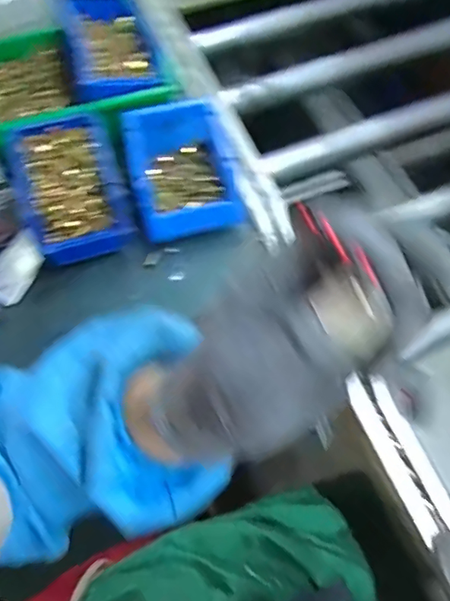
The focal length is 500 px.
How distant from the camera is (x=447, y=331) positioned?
1.788 feet

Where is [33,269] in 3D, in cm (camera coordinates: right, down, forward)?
(-20.8, -3.4, 55.1)

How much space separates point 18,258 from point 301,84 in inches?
20.37

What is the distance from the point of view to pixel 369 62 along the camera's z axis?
80.1 centimetres

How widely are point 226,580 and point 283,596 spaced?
63 mm

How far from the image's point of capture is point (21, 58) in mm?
682

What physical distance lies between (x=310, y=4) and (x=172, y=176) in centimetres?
51.8

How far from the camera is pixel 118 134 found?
0.582 meters

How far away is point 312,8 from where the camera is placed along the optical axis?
86.7 cm

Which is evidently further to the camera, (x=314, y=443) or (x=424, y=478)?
(x=314, y=443)

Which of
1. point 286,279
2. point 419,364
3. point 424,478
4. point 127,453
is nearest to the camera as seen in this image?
point 286,279

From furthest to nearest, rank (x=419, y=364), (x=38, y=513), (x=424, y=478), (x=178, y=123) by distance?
1. (x=178, y=123)
2. (x=419, y=364)
3. (x=424, y=478)
4. (x=38, y=513)

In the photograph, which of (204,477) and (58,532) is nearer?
(204,477)

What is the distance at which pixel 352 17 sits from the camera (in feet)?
2.913

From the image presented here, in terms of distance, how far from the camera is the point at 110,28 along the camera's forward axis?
639 millimetres

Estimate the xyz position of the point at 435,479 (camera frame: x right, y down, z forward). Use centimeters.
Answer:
(19.9, 16.8, 47.0)

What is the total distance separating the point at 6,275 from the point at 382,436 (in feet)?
1.402

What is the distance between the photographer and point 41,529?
0.317 metres

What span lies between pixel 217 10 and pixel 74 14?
11.64 inches

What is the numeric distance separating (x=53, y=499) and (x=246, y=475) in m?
0.720

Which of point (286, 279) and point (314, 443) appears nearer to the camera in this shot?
point (286, 279)

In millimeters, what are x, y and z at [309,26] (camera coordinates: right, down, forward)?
(156, -502, 879)

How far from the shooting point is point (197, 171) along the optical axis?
23.88 inches
